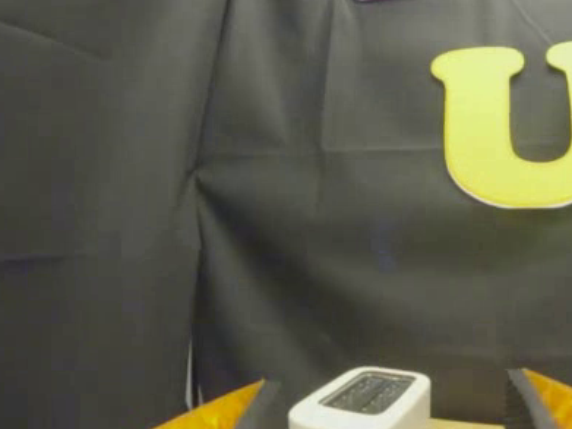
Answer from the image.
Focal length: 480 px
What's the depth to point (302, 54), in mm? 1003 millimeters.
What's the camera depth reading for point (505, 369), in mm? 740 millimeters.
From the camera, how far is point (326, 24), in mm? 980 millimeters.
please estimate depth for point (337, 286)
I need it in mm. 910 millimeters.
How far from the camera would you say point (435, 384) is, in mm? 805 millimeters.
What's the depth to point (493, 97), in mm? 770 millimeters.
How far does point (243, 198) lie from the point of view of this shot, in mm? 1009 millimeters.
